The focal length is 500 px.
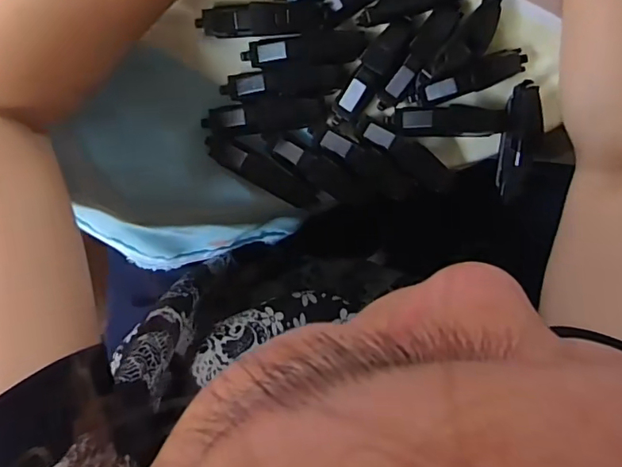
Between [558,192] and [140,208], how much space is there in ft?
0.985

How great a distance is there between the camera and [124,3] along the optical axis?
25.6cm

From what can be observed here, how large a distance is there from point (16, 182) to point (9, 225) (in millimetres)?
22

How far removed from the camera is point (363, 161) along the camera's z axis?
0.318 meters

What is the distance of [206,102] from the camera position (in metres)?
0.322

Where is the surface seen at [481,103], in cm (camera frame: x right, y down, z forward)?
(11.9, -9.1, 34.8)

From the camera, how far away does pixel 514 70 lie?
1.085ft

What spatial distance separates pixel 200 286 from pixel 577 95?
28.8cm

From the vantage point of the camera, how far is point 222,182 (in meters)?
0.333

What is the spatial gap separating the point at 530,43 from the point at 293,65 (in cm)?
16.3

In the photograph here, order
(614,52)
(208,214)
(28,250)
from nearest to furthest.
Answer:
(28,250), (614,52), (208,214)

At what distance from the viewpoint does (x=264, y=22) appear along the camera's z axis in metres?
0.300

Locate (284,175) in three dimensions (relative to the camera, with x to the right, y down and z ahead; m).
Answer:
(-0.017, -0.037, 0.323)

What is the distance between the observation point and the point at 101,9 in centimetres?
25.1

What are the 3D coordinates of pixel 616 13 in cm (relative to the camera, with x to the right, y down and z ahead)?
(18.4, -13.2, 29.9)

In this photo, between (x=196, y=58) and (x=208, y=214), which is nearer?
(x=196, y=58)

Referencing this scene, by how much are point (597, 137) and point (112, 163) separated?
0.320 meters

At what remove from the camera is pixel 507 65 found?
1.081 ft

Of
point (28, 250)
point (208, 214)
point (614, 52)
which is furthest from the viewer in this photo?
point (208, 214)

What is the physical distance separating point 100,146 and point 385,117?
18.8 centimetres

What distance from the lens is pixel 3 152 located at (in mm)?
236

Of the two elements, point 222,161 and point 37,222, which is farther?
point 222,161

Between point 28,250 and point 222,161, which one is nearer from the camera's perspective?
point 28,250
